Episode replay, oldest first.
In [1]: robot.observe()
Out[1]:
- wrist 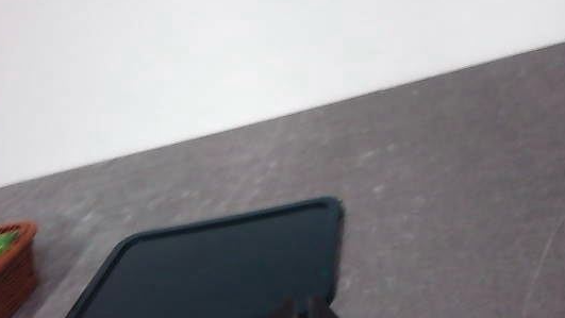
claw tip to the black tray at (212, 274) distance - 35 centimeters
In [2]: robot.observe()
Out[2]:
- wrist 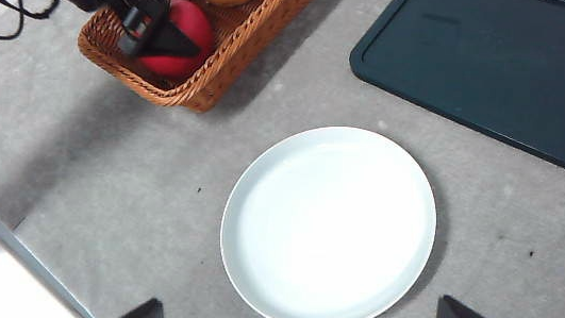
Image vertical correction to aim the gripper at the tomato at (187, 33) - up
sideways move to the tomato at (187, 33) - left by 11 centimeters
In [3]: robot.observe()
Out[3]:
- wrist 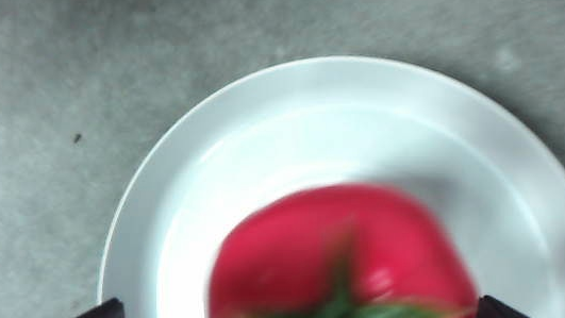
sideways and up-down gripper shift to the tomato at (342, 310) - right by 1 centimeter, then up by 0 centimeters
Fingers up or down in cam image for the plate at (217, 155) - up
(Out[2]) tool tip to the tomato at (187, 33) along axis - 40 centimeters
